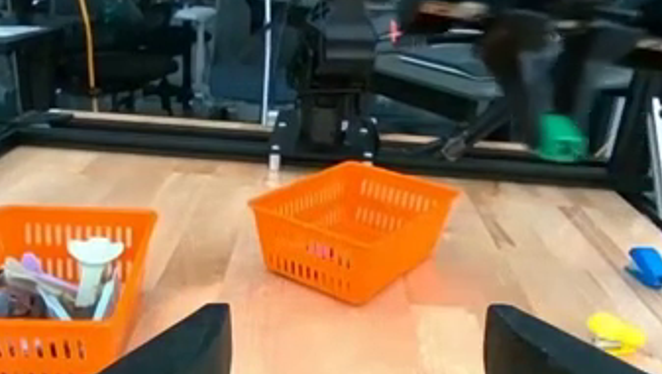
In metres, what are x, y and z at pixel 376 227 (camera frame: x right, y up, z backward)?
(0.041, -0.038, -0.593)

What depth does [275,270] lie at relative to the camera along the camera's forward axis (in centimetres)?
50.3

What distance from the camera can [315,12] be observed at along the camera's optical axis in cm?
70.9

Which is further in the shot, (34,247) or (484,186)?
(484,186)

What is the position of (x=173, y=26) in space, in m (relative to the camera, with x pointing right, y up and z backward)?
(-0.746, 0.754, -3.007)

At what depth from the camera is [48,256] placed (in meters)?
0.441

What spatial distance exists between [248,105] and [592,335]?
2140mm

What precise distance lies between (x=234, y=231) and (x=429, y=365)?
238mm

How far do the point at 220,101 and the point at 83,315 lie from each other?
7.265ft

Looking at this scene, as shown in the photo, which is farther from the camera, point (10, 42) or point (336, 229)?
point (10, 42)

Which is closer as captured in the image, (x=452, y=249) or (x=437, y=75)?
(x=452, y=249)

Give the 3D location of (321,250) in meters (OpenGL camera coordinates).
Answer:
(-0.008, -0.047, -0.469)

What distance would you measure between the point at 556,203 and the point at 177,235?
0.425 m

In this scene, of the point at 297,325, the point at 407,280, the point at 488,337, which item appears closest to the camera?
the point at 488,337

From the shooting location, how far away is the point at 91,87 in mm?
2483

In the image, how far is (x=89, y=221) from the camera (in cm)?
44.5

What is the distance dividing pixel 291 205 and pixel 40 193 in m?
0.275

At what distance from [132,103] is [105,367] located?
267.7cm

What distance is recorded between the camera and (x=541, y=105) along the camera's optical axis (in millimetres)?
399

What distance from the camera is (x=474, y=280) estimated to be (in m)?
0.529

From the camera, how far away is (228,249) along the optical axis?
540mm

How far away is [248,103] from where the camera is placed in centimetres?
248.8

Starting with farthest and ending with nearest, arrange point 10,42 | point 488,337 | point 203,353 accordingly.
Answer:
point 10,42 > point 488,337 > point 203,353
